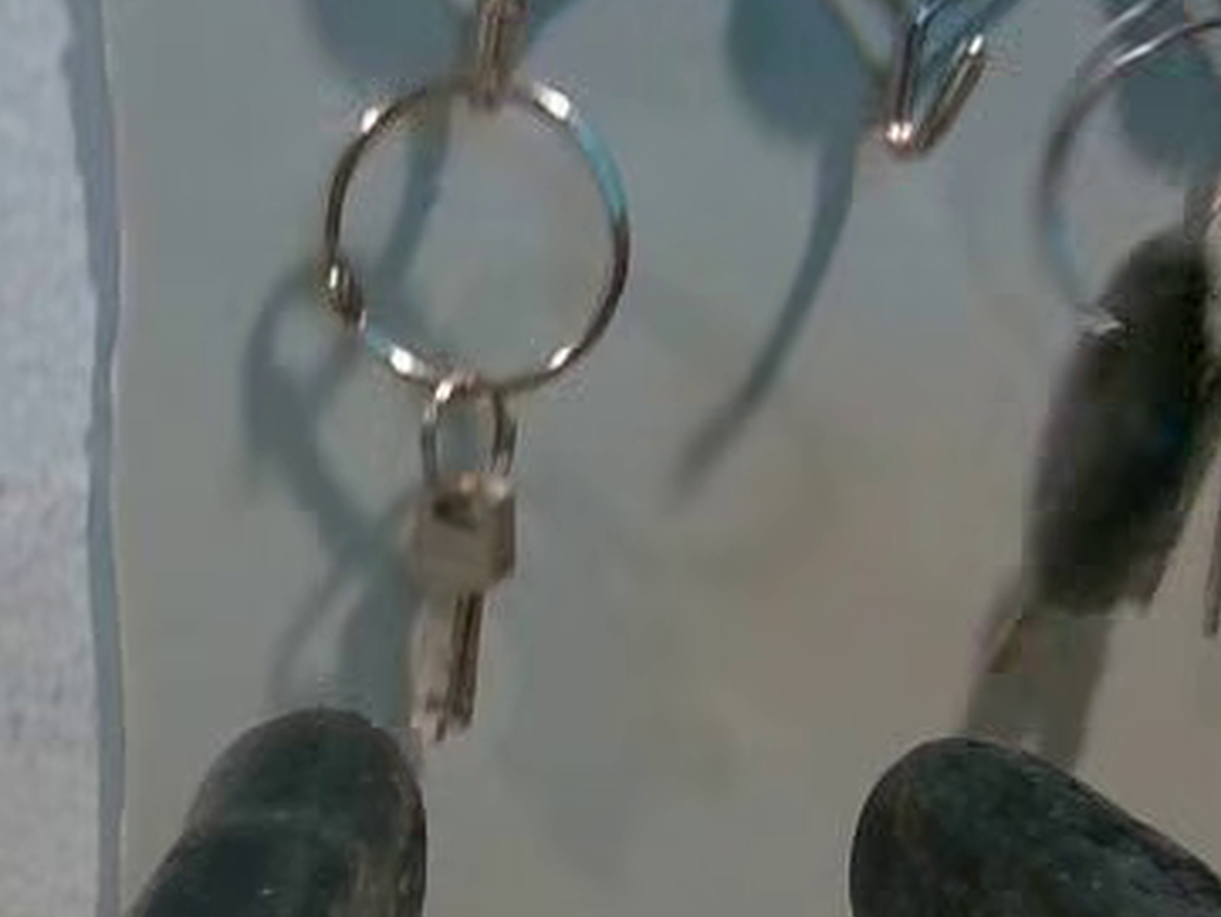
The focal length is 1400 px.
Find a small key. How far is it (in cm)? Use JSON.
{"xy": [471, 519], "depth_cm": 19.9}
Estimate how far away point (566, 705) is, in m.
0.215
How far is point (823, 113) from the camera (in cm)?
19.7
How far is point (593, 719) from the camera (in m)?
0.217
